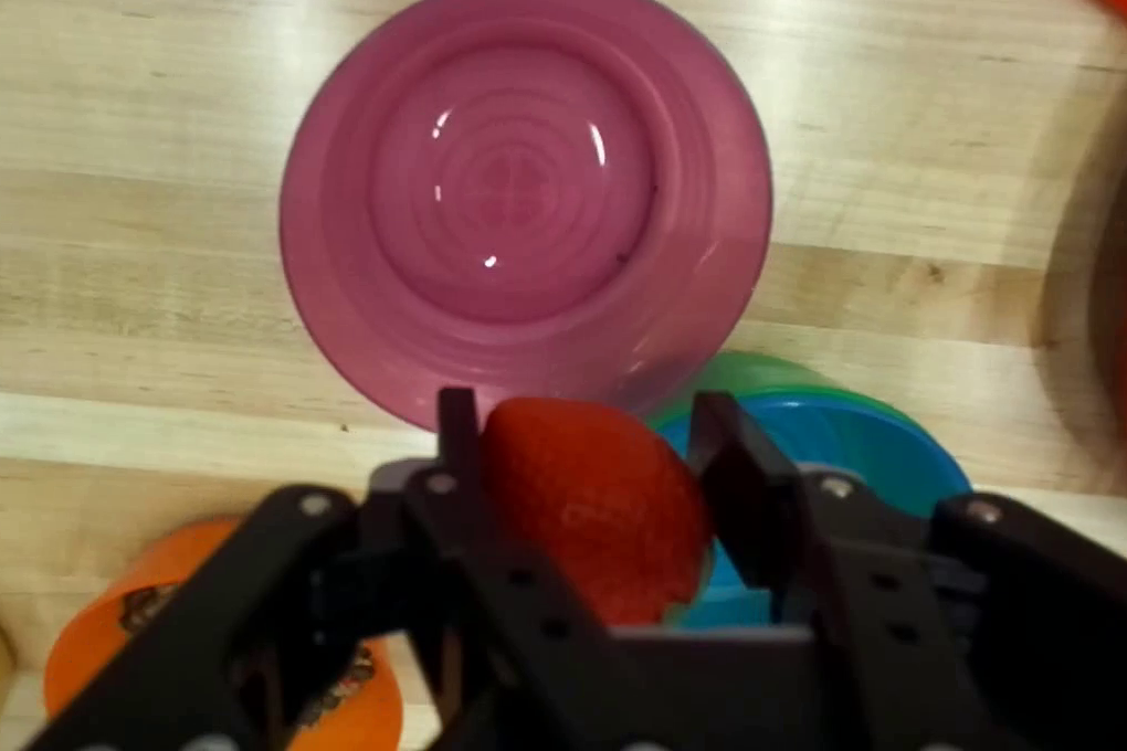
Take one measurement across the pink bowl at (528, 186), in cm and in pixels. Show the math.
True size ≈ 11.9 cm
Edge pixels: (280, 212), (770, 182)
Apparent size = √((770 - 280)² + (212 - 182)²) = 491 px
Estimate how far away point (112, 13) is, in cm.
22.3
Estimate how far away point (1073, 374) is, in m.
0.27
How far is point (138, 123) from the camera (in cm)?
23.6
